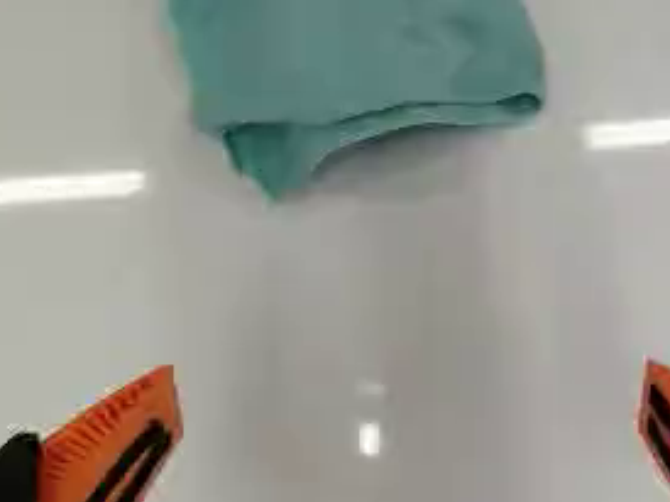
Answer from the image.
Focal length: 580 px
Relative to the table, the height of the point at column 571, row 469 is 0.0 inches.
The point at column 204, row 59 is 1.0 inches above the table.
